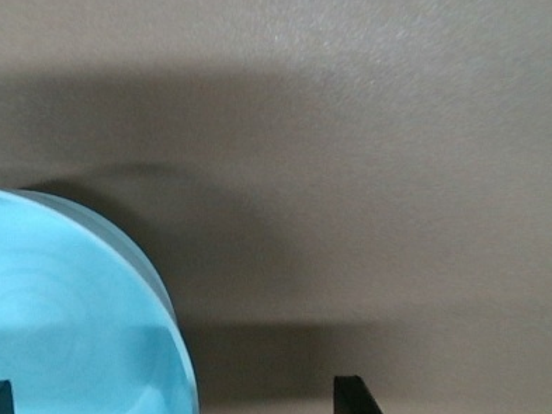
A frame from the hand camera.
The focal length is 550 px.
Quick one: depth of point [351, 258]? (in m) Leave out the unit.
=> 0.180
which is deeper point [7, 404] or point [122, 341]
=> point [122, 341]
What is the true 3D distance from point [232, 232] to point [7, 404]? (in m) Leave out the unit.
=> 0.082
How much more distant than point [433, 10] is point [222, 406]? (in m) Leave out the unit.
=> 0.025
Next, the distance between point [334, 256] and point [433, 10]. (in m) Leave out the unit.
=> 0.080
